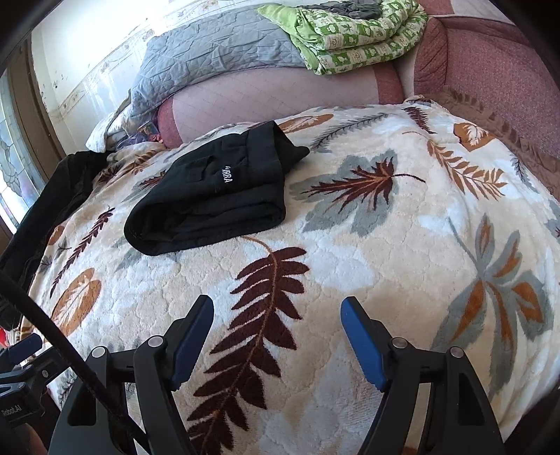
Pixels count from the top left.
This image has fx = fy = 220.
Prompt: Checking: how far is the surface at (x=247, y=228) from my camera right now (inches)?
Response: 7.9 in

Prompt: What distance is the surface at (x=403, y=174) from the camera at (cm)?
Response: 20.4 cm

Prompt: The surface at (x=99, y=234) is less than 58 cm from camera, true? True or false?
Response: True

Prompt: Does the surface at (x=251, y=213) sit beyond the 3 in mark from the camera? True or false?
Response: True

